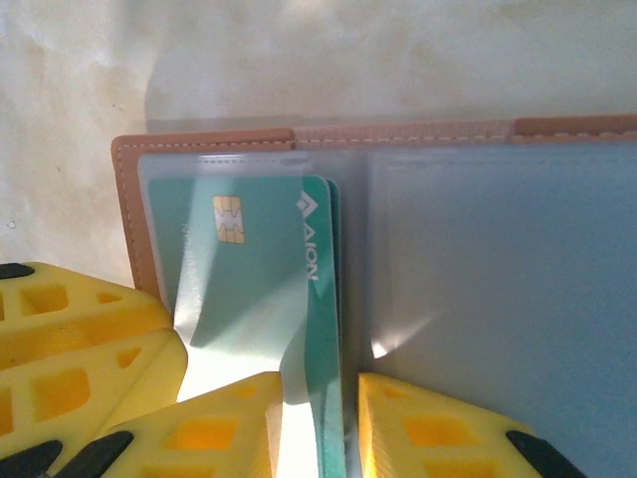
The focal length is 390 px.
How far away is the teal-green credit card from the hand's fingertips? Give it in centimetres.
about 3.9 centimetres
